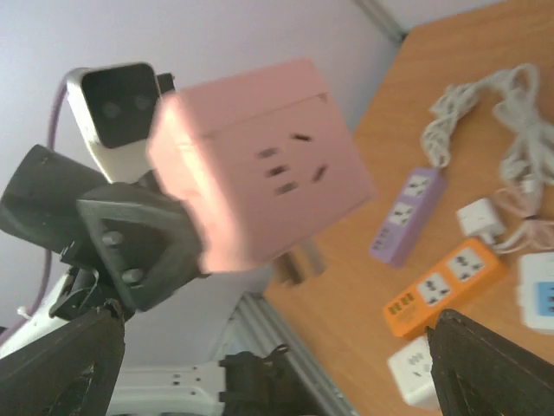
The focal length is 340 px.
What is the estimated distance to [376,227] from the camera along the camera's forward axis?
23.46 inches

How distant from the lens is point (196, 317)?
31.85 inches

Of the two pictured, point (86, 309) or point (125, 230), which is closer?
point (125, 230)

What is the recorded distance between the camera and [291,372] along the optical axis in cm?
59.0

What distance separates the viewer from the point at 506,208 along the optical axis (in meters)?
0.425

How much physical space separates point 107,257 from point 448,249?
44.4 cm

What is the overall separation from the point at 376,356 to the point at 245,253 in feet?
1.489

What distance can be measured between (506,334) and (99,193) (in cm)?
42.5

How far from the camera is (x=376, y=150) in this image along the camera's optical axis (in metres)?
0.682

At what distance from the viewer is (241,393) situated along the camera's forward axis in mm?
470

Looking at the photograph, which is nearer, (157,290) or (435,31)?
(157,290)

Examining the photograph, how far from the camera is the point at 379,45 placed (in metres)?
0.803

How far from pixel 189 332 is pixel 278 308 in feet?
0.817

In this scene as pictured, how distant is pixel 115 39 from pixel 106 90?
51.0 cm

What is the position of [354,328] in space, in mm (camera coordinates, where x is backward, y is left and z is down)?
(-538, -127, 195)

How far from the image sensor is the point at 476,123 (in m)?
0.521

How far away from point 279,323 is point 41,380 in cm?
66.4

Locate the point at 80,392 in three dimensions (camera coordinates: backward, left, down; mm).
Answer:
(-75, 43, 42)

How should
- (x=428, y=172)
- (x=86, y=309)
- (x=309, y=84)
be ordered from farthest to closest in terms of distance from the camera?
(x=428, y=172) > (x=86, y=309) > (x=309, y=84)

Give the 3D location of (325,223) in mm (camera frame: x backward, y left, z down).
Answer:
(-121, -18, 6)

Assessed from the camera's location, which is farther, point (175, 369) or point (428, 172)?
point (428, 172)

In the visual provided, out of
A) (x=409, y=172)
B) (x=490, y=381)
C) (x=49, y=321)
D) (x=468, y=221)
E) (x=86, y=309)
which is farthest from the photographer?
(x=409, y=172)

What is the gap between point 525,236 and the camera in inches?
15.62
